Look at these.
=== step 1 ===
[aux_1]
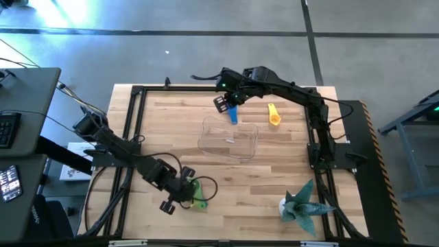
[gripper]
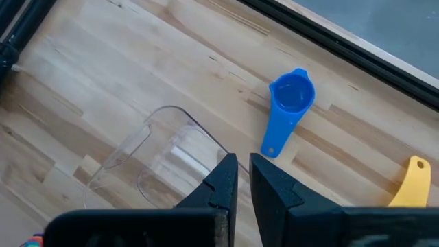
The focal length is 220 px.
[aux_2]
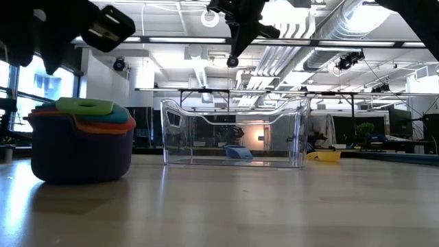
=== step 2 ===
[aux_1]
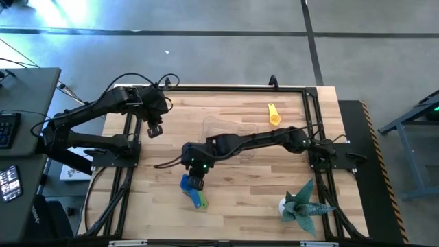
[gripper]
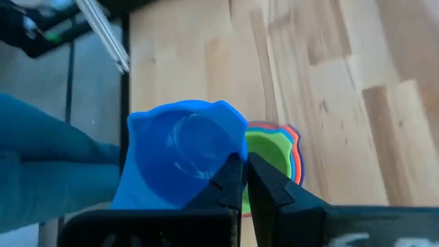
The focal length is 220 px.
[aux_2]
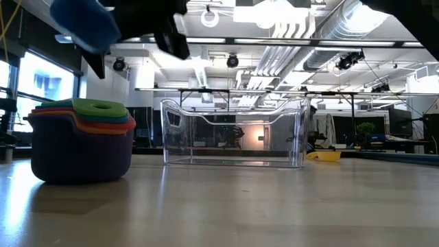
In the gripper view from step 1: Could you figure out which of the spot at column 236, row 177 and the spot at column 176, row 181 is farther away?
The spot at column 176, row 181
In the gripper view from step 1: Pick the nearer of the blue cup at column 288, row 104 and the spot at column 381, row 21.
The blue cup at column 288, row 104
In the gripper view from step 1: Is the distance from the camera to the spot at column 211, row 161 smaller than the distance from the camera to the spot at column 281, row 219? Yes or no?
No
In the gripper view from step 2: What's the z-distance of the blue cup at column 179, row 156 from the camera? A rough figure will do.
13 centimetres
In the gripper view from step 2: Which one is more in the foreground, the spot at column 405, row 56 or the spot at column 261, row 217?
The spot at column 261, row 217
